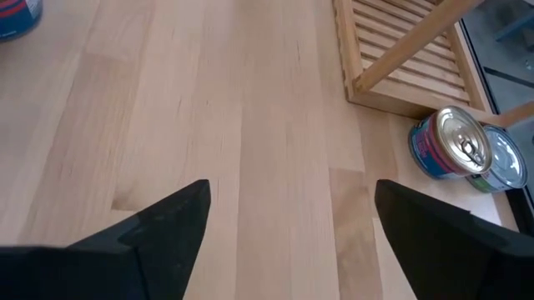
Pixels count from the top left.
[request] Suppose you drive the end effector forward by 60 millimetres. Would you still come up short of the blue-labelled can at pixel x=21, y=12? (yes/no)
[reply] yes
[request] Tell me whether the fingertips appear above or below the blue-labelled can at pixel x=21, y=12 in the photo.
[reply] below
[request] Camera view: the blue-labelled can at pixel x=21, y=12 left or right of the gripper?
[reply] left
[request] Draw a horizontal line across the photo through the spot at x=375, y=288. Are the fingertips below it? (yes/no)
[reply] no
